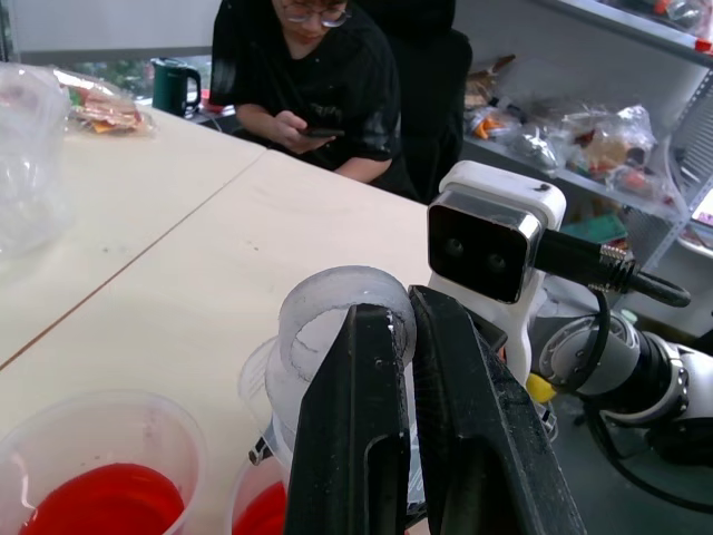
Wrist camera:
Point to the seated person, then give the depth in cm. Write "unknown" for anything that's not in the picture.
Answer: (324, 78), 96.1 centimetres
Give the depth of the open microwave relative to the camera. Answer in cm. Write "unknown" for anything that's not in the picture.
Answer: unknown
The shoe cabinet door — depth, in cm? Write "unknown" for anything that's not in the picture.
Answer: unknown
